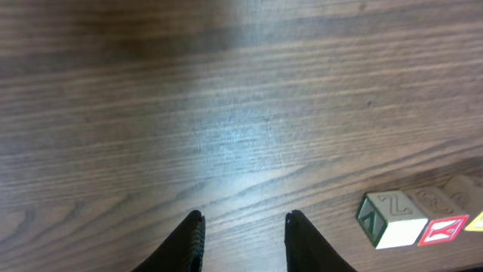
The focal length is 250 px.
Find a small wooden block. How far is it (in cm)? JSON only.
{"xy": [448, 217], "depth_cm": 17.1}
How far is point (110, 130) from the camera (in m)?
0.134
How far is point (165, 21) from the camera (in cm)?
10.9
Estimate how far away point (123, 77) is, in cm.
12.0
